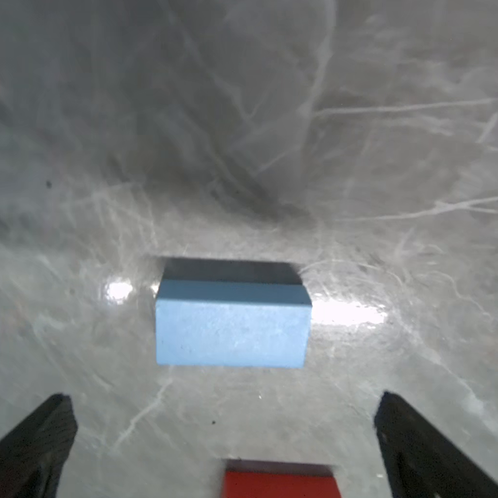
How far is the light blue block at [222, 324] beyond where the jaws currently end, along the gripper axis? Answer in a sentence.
In the pointing direction, the distance still to close between the jaws and the light blue block at [222, 324] is 0.03 meters.
